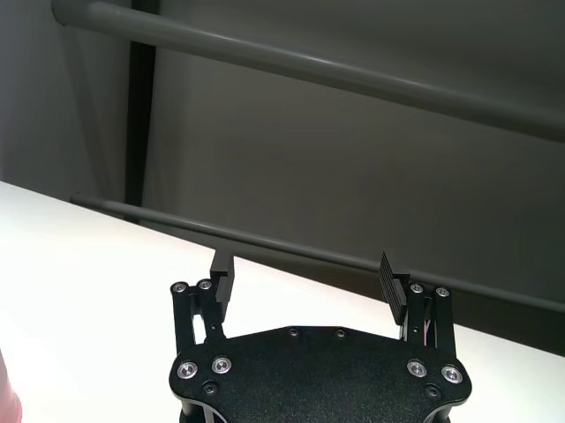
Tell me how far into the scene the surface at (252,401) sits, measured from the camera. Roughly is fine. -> approximately 4 in
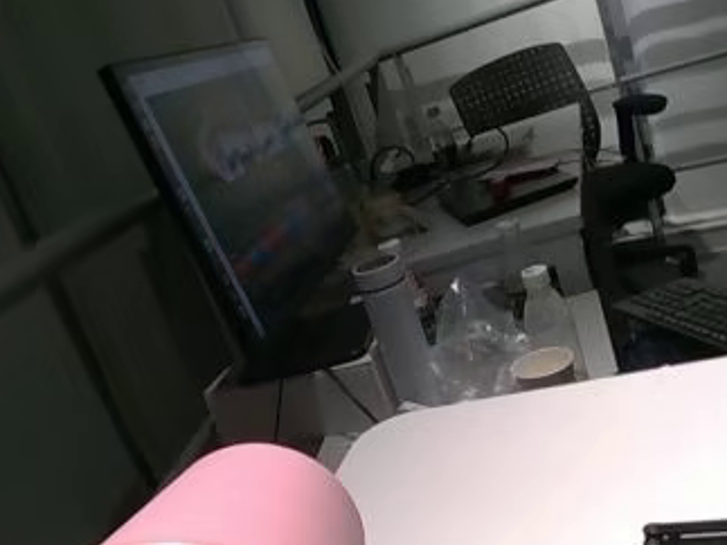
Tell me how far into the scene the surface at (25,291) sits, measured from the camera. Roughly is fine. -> approximately 38 in
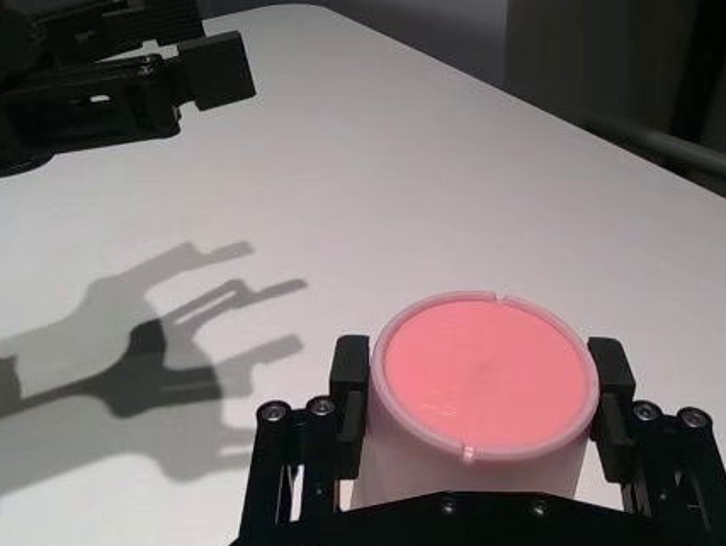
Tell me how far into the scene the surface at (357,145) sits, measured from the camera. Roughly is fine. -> approximately 18 in
